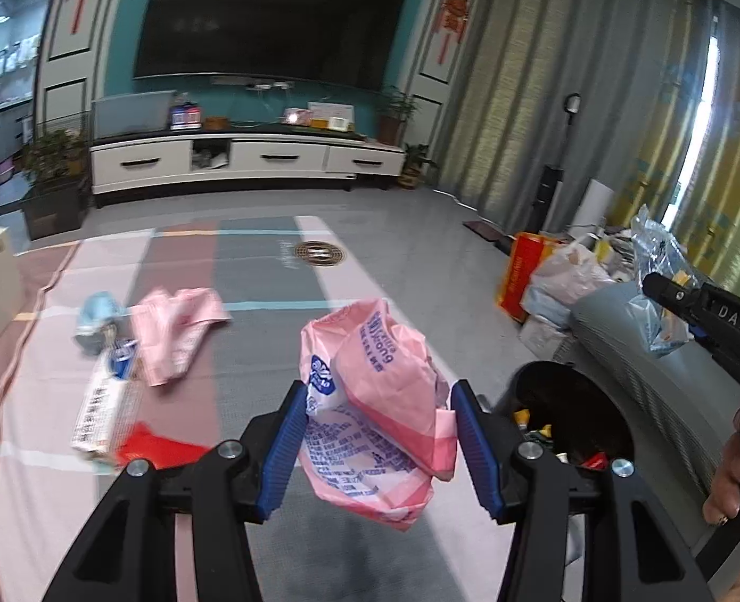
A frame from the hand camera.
From the camera, how far is the blue mask at [98, 317]?
around 23.5 centimeters
From where the camera is, is the TV cabinet at [247, 162] the more distant one compared to the red scrap at [151, 450]? Answer yes or no.
yes
Tell me the distance from the viewpoint to the round black trash bin at [577, 415].
around 41.1 centimeters
Which is nearer in depth, the rug at [263, 271] or the crumpled pink wrapper at [375, 405]?
the crumpled pink wrapper
Nearer to camera: the white box at [106, 405], or point [397, 126]?
the white box at [106, 405]
